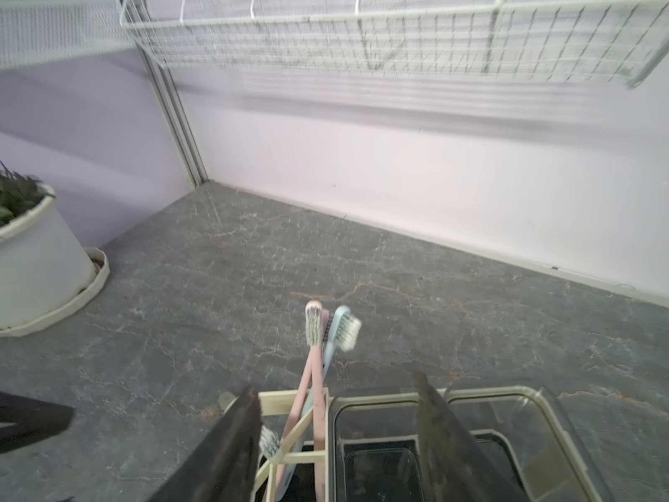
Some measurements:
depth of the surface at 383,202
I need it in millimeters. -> About 509 mm.
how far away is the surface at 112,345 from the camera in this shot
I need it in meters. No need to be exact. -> About 0.38 m.
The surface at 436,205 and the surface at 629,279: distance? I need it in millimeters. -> About 272 mm.
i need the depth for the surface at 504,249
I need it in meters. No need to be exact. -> About 0.45 m.
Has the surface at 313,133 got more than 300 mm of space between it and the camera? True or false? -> True.
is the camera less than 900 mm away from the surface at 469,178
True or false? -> True.
